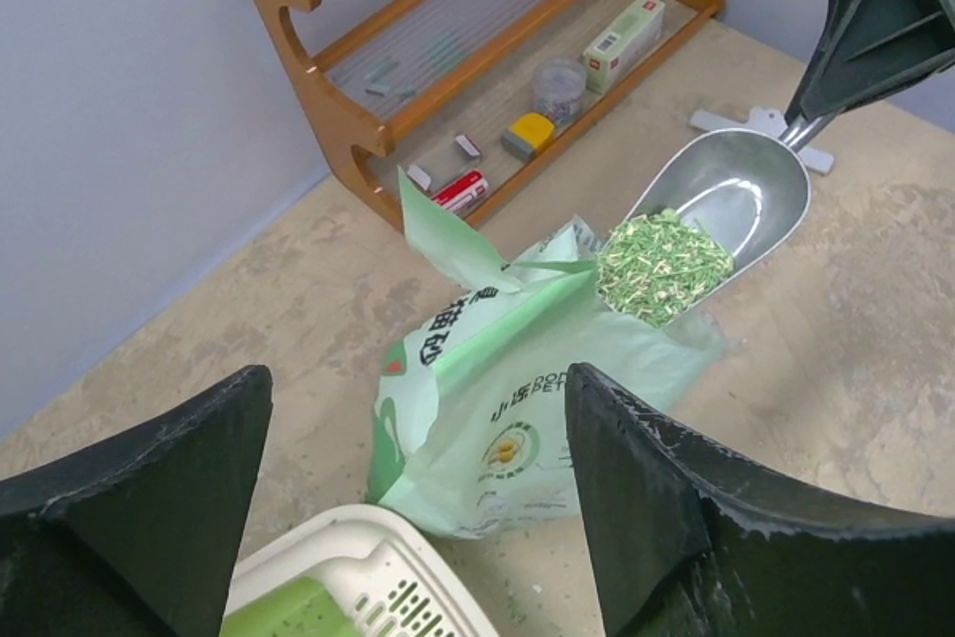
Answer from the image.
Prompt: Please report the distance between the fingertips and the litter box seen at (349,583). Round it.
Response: 36 centimeters

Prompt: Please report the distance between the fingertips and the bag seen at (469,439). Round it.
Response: 20 centimeters

